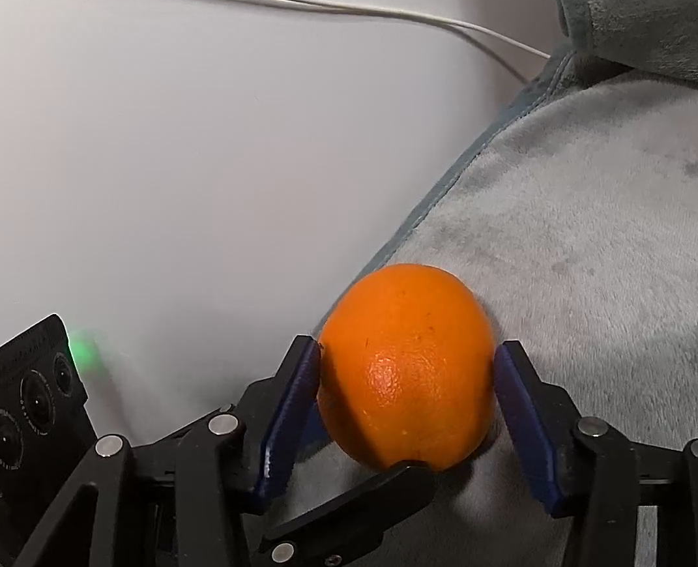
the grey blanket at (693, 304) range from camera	11 cm
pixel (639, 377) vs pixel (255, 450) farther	Pixel (639, 377)
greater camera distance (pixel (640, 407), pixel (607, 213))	Pixel (607, 213)
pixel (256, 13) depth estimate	13 cm
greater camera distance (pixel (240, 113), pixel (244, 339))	Pixel (244, 339)
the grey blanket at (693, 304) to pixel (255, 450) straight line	15 cm
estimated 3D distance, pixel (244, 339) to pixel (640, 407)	19 cm
